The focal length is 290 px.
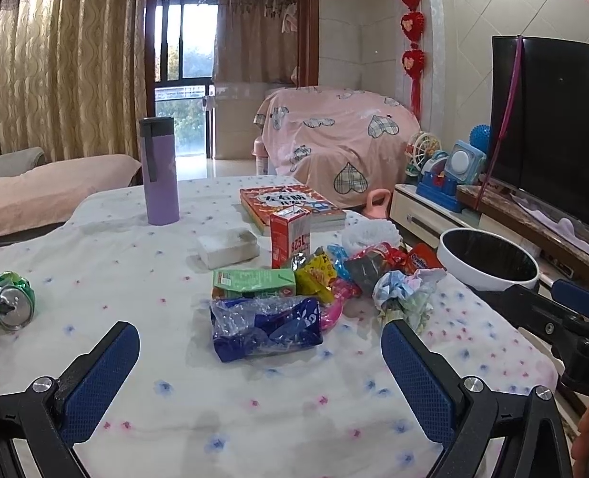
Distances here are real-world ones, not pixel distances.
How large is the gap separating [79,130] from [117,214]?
1.936 metres

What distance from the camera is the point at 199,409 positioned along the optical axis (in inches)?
7.61

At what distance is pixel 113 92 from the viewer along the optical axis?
5.570 feet

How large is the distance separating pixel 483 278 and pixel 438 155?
4.373 ft

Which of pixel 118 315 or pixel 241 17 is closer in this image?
pixel 118 315

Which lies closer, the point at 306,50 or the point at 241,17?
the point at 306,50

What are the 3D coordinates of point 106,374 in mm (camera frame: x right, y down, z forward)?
(-58, 44, 72)

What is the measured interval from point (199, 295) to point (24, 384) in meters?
0.225

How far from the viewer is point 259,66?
3167 mm

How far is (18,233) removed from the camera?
38.54 inches

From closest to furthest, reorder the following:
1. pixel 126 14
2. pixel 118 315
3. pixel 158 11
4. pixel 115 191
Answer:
pixel 118 315, pixel 115 191, pixel 126 14, pixel 158 11

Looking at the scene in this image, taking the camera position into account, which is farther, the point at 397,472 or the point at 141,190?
the point at 141,190

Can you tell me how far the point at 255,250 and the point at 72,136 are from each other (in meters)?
2.288

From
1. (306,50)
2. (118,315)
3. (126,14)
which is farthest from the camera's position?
(306,50)

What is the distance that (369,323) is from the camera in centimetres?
30.9

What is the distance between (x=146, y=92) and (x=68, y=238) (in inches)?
80.23

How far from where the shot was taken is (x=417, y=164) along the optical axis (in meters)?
1.555

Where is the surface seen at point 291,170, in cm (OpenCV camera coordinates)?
(-1.1, -40.7, 171.6)

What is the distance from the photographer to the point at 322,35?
2.087 metres

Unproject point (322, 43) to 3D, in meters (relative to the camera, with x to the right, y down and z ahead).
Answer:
(0.294, -1.667, 2.119)

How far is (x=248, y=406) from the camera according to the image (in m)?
0.203

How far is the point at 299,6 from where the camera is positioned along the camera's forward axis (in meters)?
2.061

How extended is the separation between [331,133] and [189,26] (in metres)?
2.738
